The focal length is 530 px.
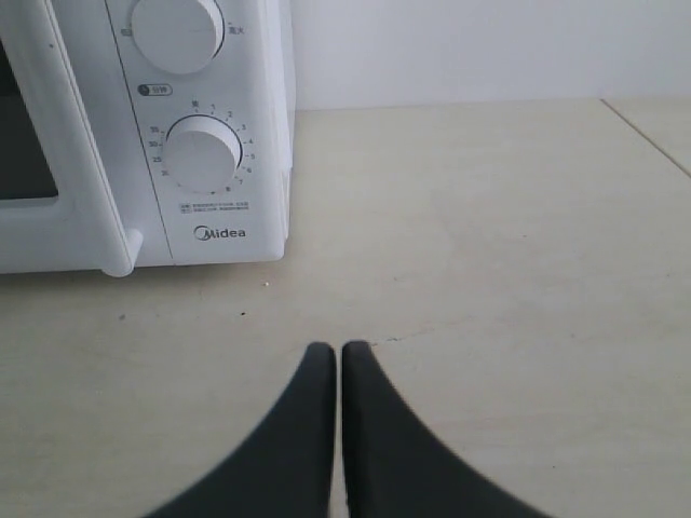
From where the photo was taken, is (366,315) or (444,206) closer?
(366,315)

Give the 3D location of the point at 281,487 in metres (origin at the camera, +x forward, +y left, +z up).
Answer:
(0.064, 0.007, -0.030)

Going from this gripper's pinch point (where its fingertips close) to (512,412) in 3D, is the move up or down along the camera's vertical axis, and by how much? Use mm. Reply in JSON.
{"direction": "down", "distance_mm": 68}

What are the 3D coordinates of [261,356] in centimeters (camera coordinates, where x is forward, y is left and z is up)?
(33.9, 5.2, -7.7)

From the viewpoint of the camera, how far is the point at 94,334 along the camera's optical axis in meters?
0.357

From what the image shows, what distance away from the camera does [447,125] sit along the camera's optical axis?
622 mm

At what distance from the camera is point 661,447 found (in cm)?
28.5

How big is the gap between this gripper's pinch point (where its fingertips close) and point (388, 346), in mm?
230

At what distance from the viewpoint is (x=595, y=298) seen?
38.0 centimetres

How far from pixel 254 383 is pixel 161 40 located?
7.89 inches

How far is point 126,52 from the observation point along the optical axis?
0.964 ft

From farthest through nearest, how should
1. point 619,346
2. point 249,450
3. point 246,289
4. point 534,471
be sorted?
1. point 246,289
2. point 619,346
3. point 534,471
4. point 249,450

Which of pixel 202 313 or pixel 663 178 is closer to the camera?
pixel 202 313

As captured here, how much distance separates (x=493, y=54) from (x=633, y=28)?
0.526ft

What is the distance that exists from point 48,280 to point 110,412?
14.6 centimetres

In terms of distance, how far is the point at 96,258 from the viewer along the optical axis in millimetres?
348

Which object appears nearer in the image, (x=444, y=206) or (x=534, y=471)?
(x=534, y=471)

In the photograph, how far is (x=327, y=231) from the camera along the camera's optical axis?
0.450 m

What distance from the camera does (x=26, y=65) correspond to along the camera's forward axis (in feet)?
0.878

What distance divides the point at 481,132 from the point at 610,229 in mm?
204

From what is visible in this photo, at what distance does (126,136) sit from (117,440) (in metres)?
0.175

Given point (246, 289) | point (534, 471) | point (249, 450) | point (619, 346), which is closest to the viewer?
point (249, 450)

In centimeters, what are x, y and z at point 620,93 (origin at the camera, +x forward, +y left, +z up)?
(67.2, -34.6, 17.9)

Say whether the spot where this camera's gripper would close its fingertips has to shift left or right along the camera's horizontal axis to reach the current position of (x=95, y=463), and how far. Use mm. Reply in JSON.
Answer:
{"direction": "left", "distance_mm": 129}

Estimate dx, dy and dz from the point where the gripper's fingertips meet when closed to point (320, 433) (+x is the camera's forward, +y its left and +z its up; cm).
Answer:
(-4.1, 0.3, 0.3)

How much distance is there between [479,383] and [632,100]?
1.689 feet

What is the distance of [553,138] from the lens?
23.21 inches
